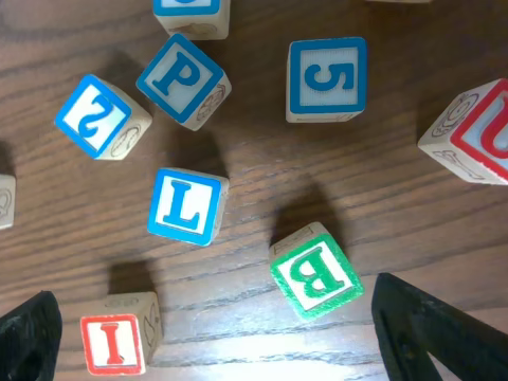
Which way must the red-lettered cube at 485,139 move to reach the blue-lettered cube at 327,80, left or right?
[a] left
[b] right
[a] left
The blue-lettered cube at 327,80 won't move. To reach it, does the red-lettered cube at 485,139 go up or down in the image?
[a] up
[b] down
[a] up
